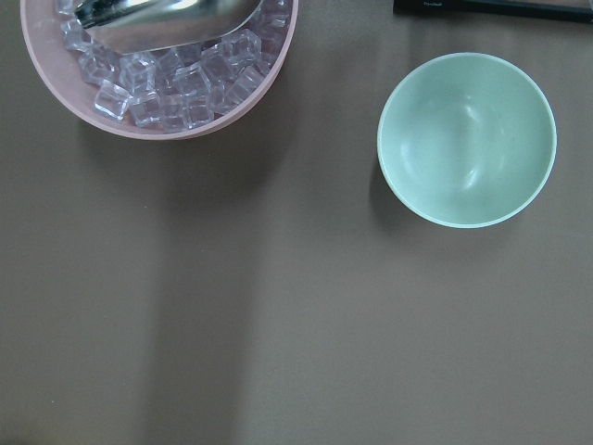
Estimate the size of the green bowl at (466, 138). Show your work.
Real size ~ 13.6 cm
Opposite edges: (378, 140), (556, 140)
Size in pixels = 556 - 378 = 178 px
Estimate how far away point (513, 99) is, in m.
0.349
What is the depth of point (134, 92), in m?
0.342
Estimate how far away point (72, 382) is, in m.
0.398
